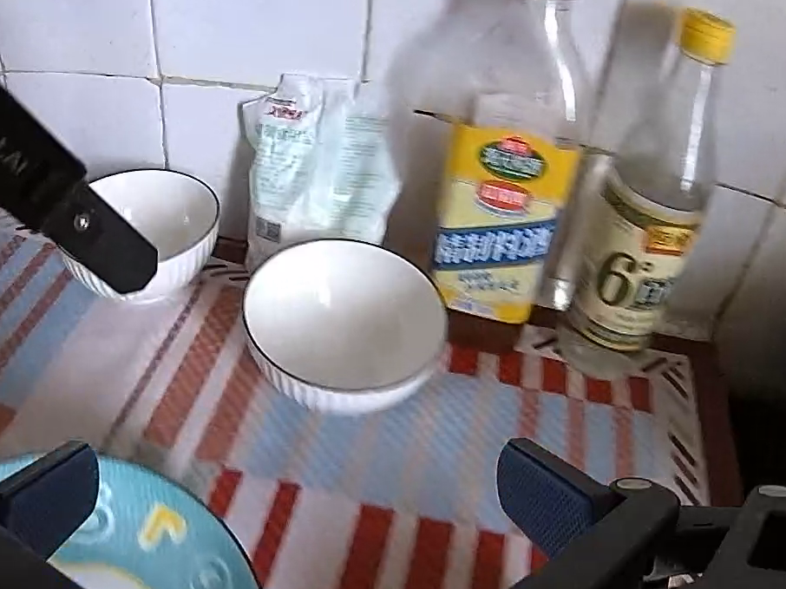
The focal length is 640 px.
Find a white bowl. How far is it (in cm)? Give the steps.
Location: (341, 321)
Edges: (245, 326), (446, 326)
Apparent size = 446 − 245 = 201 px
True size ≈ 11.6 cm
Distance from the camera = focal length × true size / apparent size = 640 × 11.6 / 201 = 36.9 cm
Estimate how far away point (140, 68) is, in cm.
43.8
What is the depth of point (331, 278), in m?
0.405
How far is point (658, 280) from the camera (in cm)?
34.2
